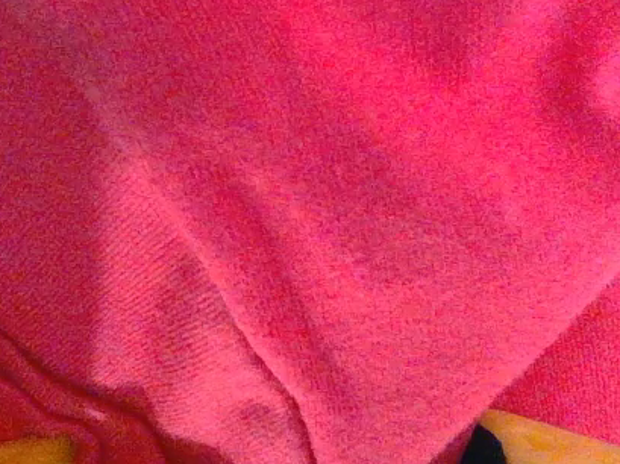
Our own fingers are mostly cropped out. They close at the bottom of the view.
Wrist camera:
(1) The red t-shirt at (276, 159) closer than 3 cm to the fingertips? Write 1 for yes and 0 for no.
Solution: 0
